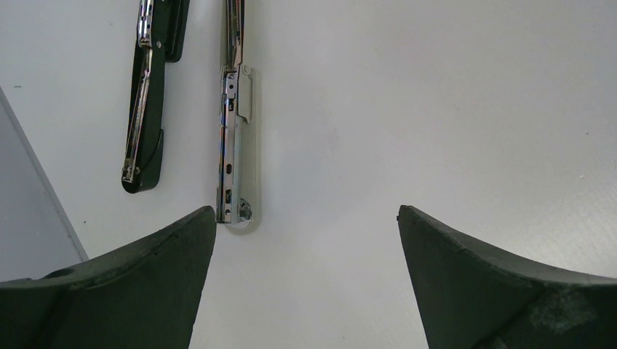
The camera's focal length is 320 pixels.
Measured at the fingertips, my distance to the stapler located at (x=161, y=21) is 10.1 inches.
